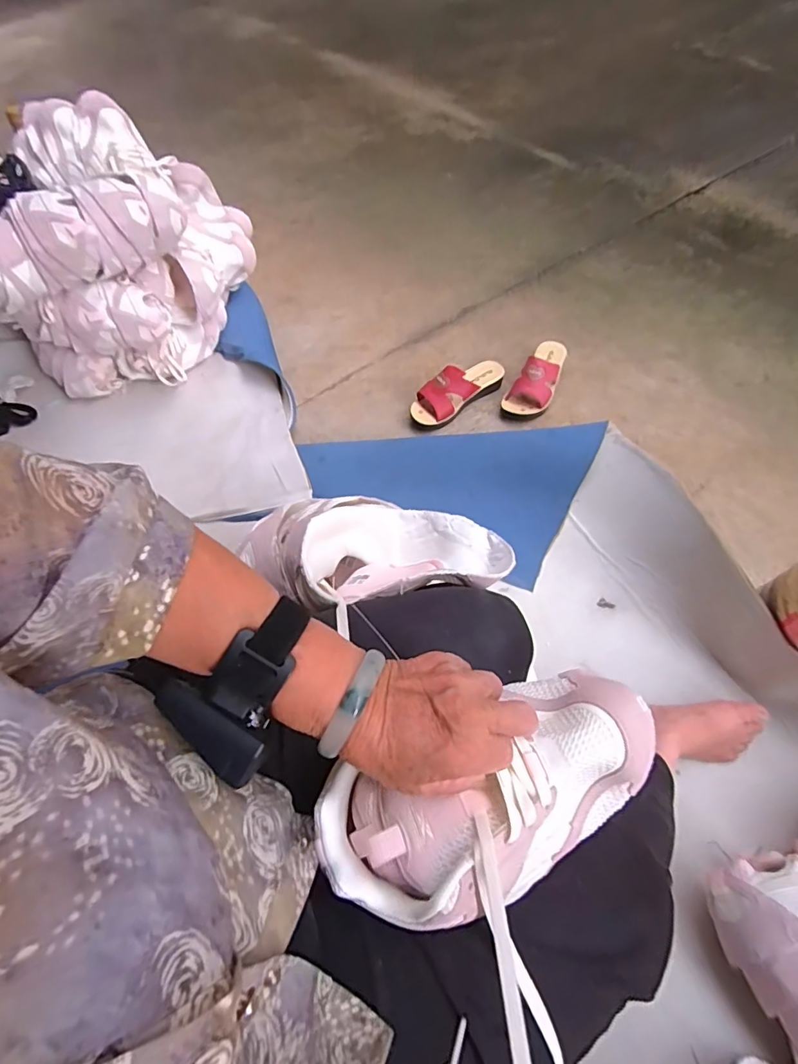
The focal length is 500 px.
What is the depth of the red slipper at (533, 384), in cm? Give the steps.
Opposite edges: (560, 342), (512, 418)
Actual size parallel to the image plane ≈ 18.6 cm
Size in pixels = √((560 − 512)² + (418 − 342)²) = 90 px
Depth = focal length × actual size / size in pixels = 500 × 18.6 / 90 = 103.3 cm
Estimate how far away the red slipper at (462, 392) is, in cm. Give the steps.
Opposite edges: (413, 422), (497, 362)
Actual size parallel to the image plane ≈ 21.4 cm
Size in pixels = √((497 − 413)² + (422 − 362)²) = 103 px
Depth = focal length × actual size / size in pixels = 500 × 21.4 / 103 = 103.9 cm
